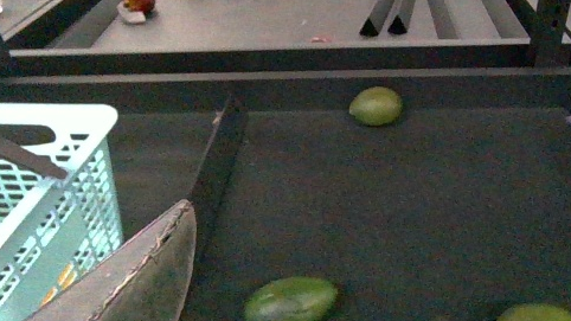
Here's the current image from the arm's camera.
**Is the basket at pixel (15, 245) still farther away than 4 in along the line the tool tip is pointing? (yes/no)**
Yes

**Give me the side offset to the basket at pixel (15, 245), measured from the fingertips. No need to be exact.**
About 0.28 m left, I think.

